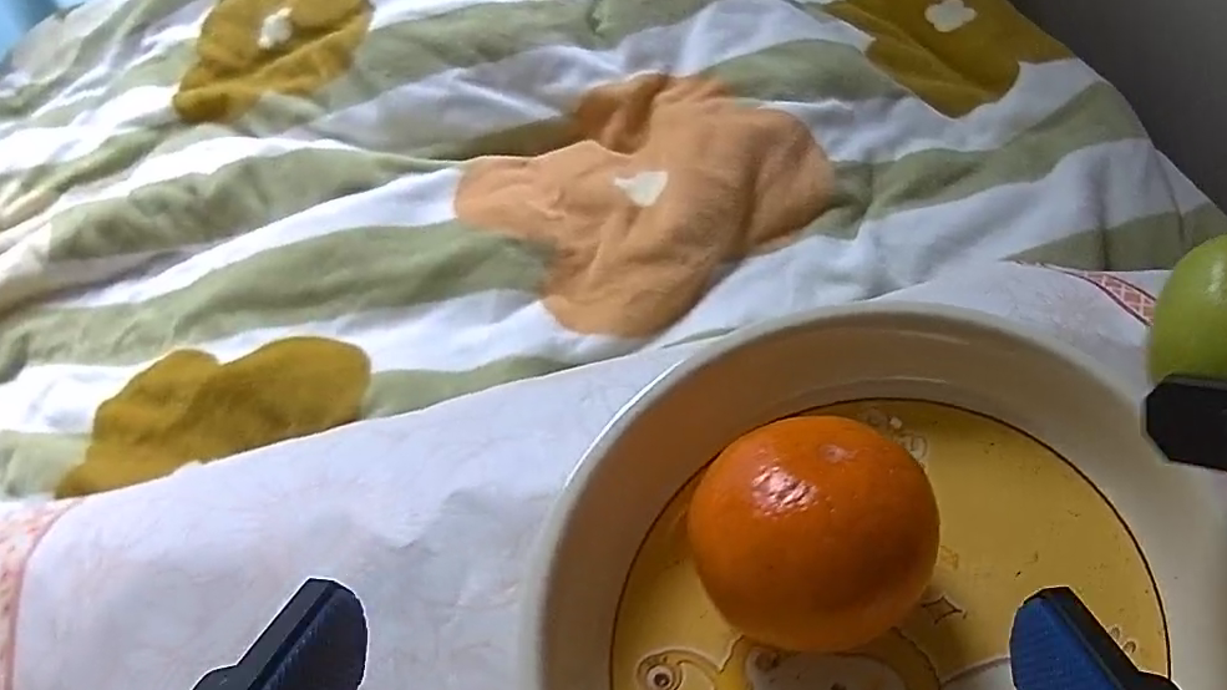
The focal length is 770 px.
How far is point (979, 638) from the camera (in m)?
0.194
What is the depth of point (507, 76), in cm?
60.8
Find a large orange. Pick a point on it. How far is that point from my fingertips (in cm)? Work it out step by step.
Where the fingertips would meet: at (690, 572), depth ≈ 13.1 cm
Large orange: at (809, 516), depth ≈ 16.5 cm
Forward = object depth - fingertip depth = 16.5 - 13.1 = 3.4 cm
Right of the fingertips ≈ 2.6 cm
Down from the fingertips ≈ -0.3 cm
Straight-line distance = √(forward² + right² + down²) = √(3.4² + 2.6² + (-0.3)²) = 4.3 cm
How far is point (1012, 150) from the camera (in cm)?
55.9
